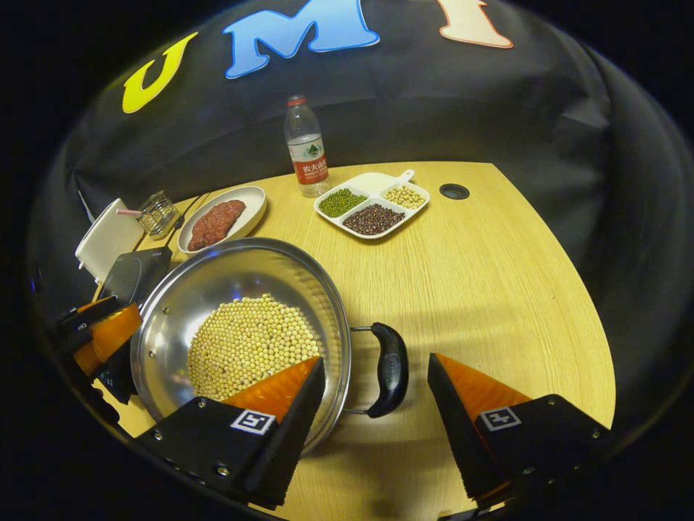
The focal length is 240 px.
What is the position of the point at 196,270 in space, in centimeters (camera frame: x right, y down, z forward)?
(-19.4, 1.4, 25.3)

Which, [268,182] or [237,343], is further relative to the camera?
[268,182]

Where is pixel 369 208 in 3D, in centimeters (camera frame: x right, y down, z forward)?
(3.3, -9.3, 35.1)

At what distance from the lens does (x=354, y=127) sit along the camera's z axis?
1.356ft

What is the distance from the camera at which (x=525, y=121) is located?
298mm

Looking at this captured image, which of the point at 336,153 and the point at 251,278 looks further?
the point at 336,153

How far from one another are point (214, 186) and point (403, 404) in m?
0.703

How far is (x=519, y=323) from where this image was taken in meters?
0.190

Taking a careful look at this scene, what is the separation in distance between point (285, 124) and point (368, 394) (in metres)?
0.442

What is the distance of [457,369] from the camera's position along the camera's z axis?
0.360 feet

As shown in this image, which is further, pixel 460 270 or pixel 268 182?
pixel 268 182

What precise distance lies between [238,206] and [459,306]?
0.449 m

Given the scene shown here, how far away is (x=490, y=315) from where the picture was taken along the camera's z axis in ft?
0.675

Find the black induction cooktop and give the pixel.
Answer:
[133,274]

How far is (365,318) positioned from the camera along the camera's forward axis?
0.781 ft

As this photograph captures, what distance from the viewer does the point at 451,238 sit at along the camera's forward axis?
291 mm

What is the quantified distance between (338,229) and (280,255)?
140mm

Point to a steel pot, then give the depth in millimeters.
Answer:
(227, 278), 269 millimeters

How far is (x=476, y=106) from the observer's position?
31.6cm
